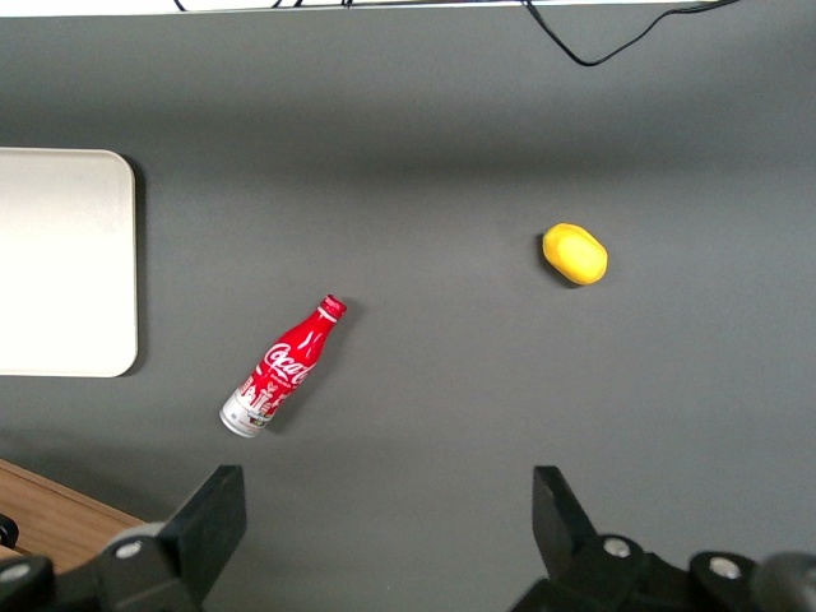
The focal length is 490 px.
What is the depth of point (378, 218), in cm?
59.6
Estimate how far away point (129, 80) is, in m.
0.579
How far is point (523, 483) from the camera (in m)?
0.621
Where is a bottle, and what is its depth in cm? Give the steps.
Position in the image: (281, 367)
Edges: (232, 430), (338, 301)
Span in pixels = sqrt((338 - 232)^2 + (430 - 301)^2) = 167 px
Actual span ≈ 19.3 cm
Distance from the camera = focal length * actual span / span in pixels = 490 * 19.3 / 167 = 56.6 cm
